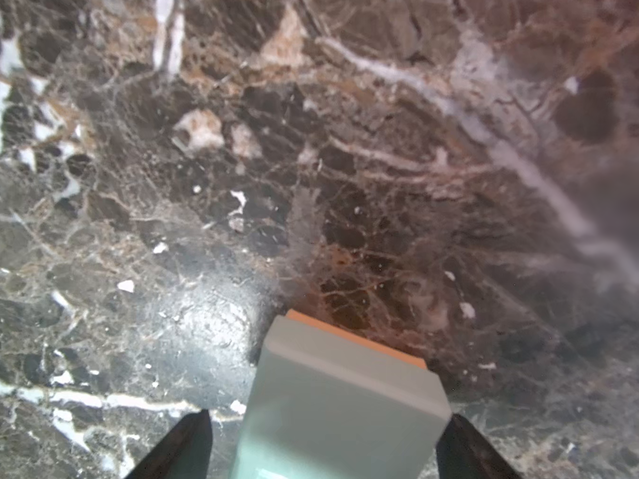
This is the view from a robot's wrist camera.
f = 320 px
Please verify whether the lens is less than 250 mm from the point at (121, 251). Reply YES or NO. YES
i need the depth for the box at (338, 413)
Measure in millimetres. Around 82 mm
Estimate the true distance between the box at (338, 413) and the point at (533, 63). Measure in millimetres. Around 100 mm
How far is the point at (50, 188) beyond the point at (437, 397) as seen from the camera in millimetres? Around 27 mm
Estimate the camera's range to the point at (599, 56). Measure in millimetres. Around 83 mm
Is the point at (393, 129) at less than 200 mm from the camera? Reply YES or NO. YES
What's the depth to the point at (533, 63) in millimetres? Around 85 mm
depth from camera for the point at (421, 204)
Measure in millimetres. Around 95 mm
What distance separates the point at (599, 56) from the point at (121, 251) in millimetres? Around 152 mm
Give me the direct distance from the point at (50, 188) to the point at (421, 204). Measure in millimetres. Around 124 mm
